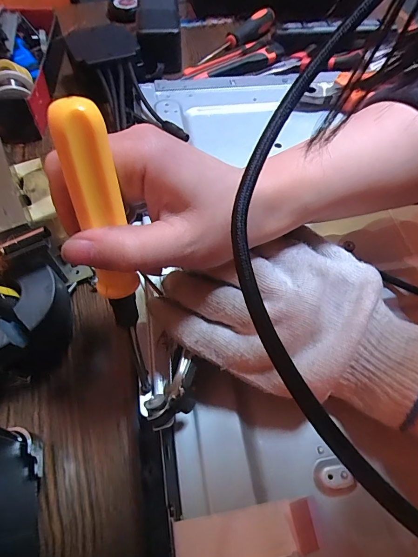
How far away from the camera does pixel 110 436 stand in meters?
0.229

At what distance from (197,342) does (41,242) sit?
108mm

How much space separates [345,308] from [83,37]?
0.386 meters

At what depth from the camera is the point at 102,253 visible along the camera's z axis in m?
0.139

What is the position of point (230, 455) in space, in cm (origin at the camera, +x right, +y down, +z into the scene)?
(1.2, 10.3, 20.6)

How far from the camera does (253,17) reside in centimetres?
48.5

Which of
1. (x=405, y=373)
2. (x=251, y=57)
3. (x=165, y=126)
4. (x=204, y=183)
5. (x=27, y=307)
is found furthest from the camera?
(x=251, y=57)

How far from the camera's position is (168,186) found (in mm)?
150

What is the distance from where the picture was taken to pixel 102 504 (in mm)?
210

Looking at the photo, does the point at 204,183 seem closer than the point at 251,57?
Yes

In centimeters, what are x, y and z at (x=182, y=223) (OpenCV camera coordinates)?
(-1.2, -2.4, 15.5)

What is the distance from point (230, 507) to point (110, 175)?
0.178 m

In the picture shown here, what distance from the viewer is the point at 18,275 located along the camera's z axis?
22.0cm

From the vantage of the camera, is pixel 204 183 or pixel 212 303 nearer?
pixel 204 183

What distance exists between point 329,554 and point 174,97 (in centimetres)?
41.1

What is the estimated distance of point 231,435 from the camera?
0.693 ft

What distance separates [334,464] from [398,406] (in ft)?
0.171

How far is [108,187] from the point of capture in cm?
13.7

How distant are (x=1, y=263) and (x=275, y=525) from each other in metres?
0.209

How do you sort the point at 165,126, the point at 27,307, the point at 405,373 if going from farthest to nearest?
the point at 165,126, the point at 27,307, the point at 405,373

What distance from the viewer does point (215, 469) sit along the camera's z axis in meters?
0.202

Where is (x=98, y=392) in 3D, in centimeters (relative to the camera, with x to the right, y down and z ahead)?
(-7.4, 7.7, 24.0)

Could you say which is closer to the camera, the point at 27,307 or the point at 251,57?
the point at 27,307
